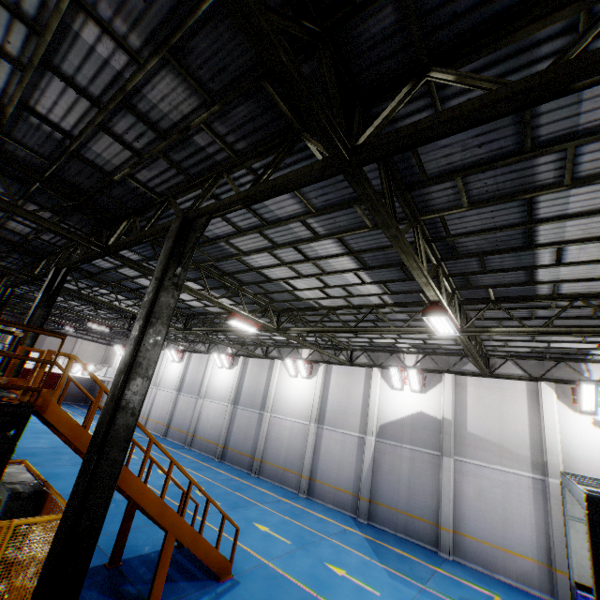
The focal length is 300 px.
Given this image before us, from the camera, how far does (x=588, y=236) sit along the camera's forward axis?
594 centimetres

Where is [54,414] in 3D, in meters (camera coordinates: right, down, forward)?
(-4.77, 2.24, 5.84)

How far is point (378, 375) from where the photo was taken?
1794cm

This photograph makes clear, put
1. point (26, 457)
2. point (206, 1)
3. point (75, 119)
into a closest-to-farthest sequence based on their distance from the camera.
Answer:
point (206, 1) → point (75, 119) → point (26, 457)

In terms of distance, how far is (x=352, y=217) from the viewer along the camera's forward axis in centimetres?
675

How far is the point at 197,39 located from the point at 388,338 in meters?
14.3

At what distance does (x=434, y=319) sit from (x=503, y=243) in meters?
2.29

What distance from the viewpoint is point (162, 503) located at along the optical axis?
7.41 meters

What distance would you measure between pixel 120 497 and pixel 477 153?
56.3 feet

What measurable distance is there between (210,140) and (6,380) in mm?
7068

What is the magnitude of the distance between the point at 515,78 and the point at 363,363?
16913 millimetres

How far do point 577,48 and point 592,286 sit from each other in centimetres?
728

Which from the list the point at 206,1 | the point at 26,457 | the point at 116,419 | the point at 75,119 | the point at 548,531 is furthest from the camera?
the point at 26,457

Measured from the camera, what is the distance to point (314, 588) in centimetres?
909

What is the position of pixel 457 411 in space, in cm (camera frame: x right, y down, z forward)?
(796, 560, 1512)

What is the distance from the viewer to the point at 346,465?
17.3 metres

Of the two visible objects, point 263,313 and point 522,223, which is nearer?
point 522,223

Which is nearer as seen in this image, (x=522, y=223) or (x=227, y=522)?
(x=522, y=223)

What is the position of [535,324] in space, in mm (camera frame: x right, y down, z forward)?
(8301, 875, 10562)

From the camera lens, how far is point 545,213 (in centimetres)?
556

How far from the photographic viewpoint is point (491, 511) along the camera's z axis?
42.8ft

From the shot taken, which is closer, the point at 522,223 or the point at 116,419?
the point at 116,419

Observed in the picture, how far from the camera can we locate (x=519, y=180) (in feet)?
16.3
